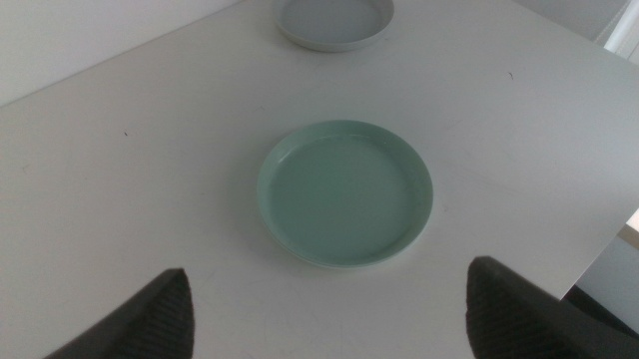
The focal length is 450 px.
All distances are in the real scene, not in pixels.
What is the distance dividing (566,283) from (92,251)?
465 millimetres

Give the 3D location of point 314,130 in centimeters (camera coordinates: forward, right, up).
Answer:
(52.0, -0.6, 5.7)

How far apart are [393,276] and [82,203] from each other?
33.9cm

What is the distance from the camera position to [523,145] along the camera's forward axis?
546 mm

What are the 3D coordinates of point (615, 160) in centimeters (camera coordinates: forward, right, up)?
(53.1, 34.6, 2.3)

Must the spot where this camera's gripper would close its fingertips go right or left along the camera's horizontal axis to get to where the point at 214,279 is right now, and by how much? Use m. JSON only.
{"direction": "left", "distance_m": 0.105}

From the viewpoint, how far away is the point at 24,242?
1.510 feet

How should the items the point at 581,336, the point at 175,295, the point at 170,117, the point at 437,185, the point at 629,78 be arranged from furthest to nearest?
the point at 629,78
the point at 170,117
the point at 437,185
the point at 175,295
the point at 581,336

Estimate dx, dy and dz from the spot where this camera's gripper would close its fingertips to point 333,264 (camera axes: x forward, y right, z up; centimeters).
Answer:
(30.9, 1.0, -5.0)

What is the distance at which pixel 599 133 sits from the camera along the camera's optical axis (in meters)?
0.557

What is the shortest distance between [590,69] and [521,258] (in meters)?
0.346

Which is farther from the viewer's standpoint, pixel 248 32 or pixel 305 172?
pixel 248 32

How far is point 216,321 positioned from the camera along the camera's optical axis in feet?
1.350

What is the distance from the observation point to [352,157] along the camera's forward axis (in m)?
0.513

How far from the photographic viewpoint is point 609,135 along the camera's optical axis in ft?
1.824

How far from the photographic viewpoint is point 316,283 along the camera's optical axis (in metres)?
0.435

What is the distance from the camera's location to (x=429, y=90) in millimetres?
612

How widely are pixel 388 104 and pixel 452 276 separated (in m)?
0.253

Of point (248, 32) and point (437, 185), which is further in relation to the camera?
point (248, 32)

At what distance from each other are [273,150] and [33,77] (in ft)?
1.126

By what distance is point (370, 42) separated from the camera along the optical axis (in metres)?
0.675

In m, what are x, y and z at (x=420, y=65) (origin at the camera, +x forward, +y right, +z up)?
(0.648, 0.145, 0.164)

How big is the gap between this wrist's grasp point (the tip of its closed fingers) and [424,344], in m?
0.315

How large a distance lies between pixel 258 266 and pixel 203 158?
16.3 centimetres

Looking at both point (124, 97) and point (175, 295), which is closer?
point (175, 295)

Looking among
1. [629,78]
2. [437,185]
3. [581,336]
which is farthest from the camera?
[629,78]

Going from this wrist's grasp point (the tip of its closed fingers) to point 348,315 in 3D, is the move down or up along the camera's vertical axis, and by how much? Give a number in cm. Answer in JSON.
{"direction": "down", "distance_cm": 9.4}
